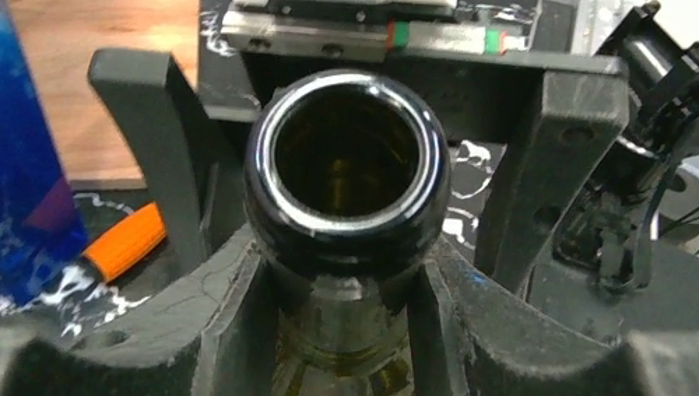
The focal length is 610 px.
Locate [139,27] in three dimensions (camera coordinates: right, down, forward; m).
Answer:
(-0.182, -0.148, 0.515)

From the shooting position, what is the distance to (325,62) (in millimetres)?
172

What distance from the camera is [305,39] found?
158 millimetres

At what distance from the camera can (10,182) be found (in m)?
0.31

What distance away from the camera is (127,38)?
50.5 cm

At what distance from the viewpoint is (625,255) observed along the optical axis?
44.3cm

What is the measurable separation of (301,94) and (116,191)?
0.37 meters

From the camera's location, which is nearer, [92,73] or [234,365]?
[234,365]

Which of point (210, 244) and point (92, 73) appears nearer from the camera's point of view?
point (92, 73)

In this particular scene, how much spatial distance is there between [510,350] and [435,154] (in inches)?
1.18

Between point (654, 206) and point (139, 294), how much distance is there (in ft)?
1.27

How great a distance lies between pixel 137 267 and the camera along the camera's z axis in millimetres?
394

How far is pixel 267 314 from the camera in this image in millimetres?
122

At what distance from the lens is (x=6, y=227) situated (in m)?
0.32

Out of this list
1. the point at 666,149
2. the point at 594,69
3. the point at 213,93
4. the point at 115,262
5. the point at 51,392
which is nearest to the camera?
the point at 51,392

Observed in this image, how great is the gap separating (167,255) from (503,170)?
0.28m

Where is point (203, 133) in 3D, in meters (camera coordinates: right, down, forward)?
(-0.043, -0.019, 0.178)
